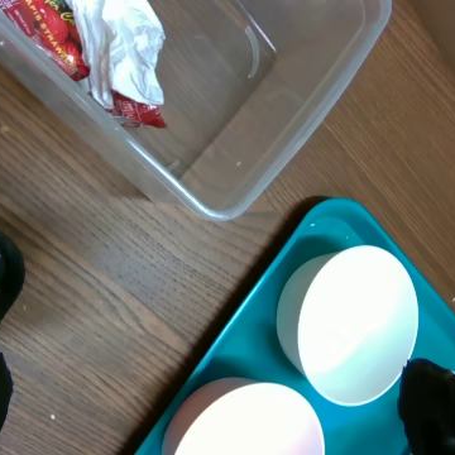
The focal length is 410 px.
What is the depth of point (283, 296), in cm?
32.3
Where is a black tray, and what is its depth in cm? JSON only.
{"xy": [0, 272], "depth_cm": 24.1}
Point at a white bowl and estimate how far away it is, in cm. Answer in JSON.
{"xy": [349, 301], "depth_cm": 34.2}
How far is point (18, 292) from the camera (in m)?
0.247
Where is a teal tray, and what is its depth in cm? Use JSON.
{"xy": [363, 429], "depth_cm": 37.5}
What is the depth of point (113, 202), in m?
0.274
